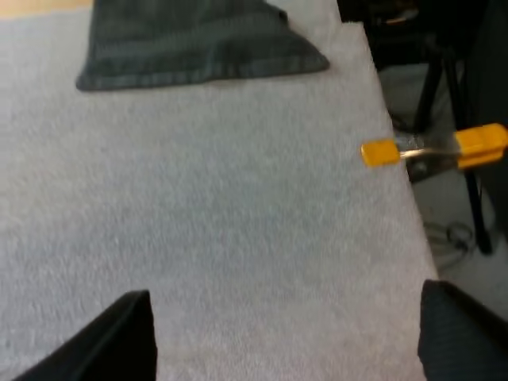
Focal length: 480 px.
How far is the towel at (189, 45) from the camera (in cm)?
54.4
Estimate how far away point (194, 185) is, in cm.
46.4
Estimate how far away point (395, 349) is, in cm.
37.4
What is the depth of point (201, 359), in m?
0.38
